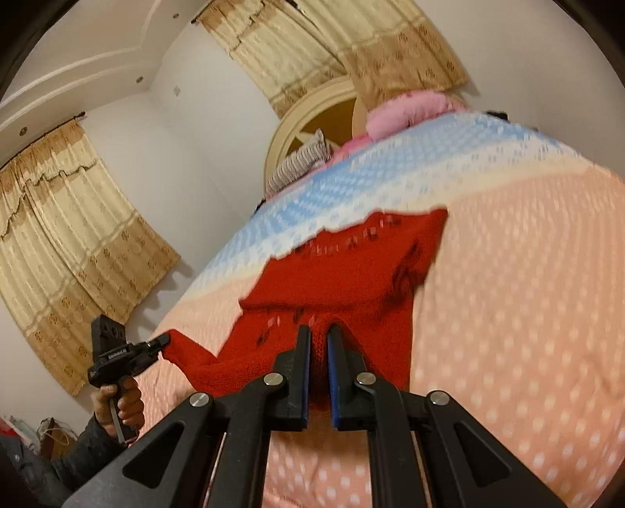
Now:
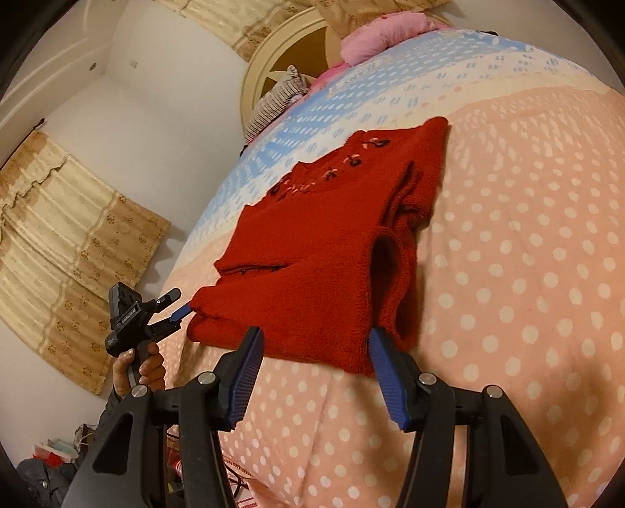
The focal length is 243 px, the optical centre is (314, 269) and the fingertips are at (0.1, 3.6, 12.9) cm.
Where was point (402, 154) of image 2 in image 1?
[410, 234]
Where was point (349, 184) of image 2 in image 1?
[367, 253]
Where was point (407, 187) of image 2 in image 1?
[410, 260]
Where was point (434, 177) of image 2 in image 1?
[431, 253]
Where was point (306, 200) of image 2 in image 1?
[329, 262]
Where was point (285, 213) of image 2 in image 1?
[310, 270]
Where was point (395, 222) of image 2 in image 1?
[400, 283]
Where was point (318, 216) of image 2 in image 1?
[341, 274]
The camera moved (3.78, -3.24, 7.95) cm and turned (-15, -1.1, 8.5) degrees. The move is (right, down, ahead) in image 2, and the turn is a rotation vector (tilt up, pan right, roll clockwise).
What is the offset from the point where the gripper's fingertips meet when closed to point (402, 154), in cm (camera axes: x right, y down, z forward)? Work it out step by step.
Match in image 1: (410, 234)
Lens distortion: too large to triangulate
Depth: about 23.3 cm
Right of the camera: about 9.7 cm
Down from the camera: about -12.7 cm
From the fingertips = (right, down, depth) - fingertips = (9.7, -12.7, 23.3) - (0.1, 3.6, 12.9) = (9.6, -16.3, 10.4) cm
If I closed now, would that point be between the fingertips? no
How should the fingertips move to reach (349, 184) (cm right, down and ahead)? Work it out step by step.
Match in image 1: (367, 253)
Lens distortion: small
With the camera's turn undone = (367, 253) rotated by (15, 1.1, -8.5) degrees = (367, 178)
Shift in x = 367 - 349 = 18 px
Pixels from centre = 367 - 314 = 53 px
Depth = (focal length * move right - pixels from centre * move ahead) / shift = (243 * 3.78 - 53 * 7.95) / 18 = (918.54 - 421.35) / 18 = 497.19 / 18 = 27.6 cm
Right of the camera: about 4.2 cm
Down from the camera: about -10.3 cm
From the fingertips = (right, down, depth) - fingertips = (4.2, -10.3, 27.6) - (0.1, 3.6, 12.9) = (4.1, -13.9, 14.7) cm
If I closed now, would that point be between the fingertips? no
